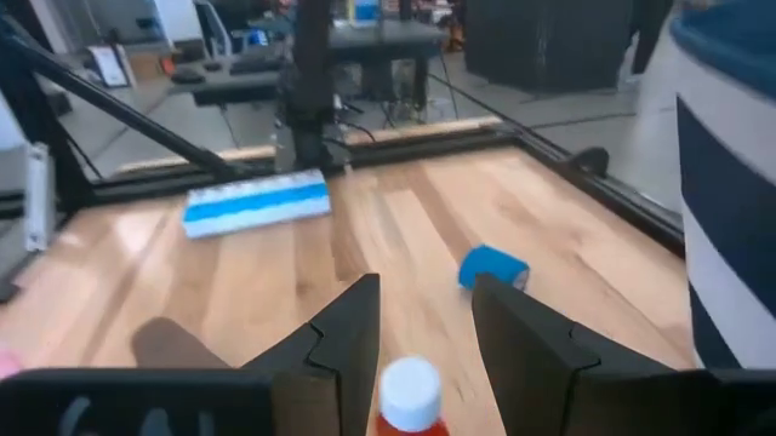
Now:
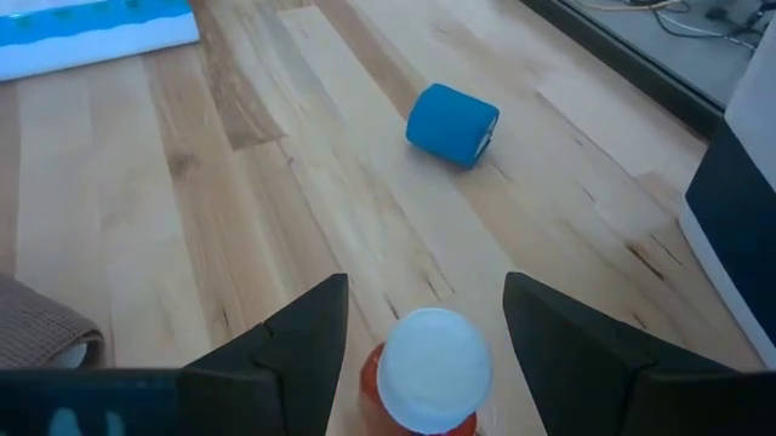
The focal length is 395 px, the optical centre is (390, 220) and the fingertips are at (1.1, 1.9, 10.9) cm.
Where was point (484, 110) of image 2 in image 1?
[514, 265]
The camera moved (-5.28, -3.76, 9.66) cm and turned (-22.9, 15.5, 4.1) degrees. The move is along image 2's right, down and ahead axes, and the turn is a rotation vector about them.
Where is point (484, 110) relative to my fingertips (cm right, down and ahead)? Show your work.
Same point in image 1: (514, 265)
Lens distortion: small
Corrected for the turn = (514, 265) rotated by (22.9, -15.5, -4.1) degrees = (402, 99)
Shift in x = 402 - 484 = -82 px
Pixels from centre = 402 - 390 = 12 px
Depth = (focal length · move right - pixels from centre · move ahead) / shift = (395 · (-5.28) - 12 · 9.66) / (-82) = (-2085.6 - 115.92) / (-82) = -2201.52 / (-82) = 26.8 cm
Right of the camera = (x - centre x) · depth / focal length = (484 - 390) · 26.8 / 395 = 6.4 cm
Down from the camera = (y - centre y) · depth / focal length = (110 - 220) · 26.8 / 395 = -7.5 cm
From the fingertips = (right, down, depth) - fingertips = (6.4, -7.5, 26.8) - (1.1, 1.9, 10.9) = (5.3, -9.4, 15.9) cm
Between the fingers? no
